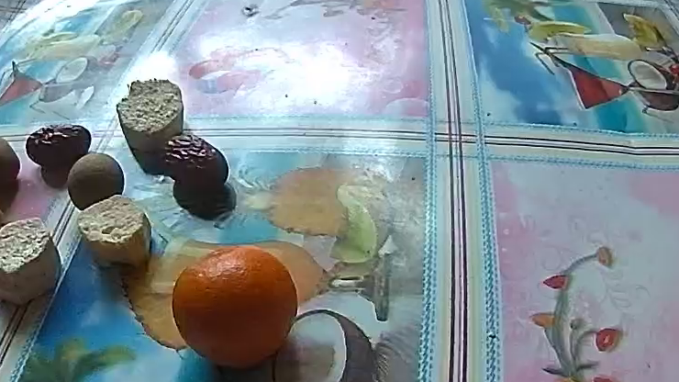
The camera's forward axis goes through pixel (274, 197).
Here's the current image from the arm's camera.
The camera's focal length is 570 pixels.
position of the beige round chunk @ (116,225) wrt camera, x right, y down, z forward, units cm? (-5.7, -0.3, 19.1)
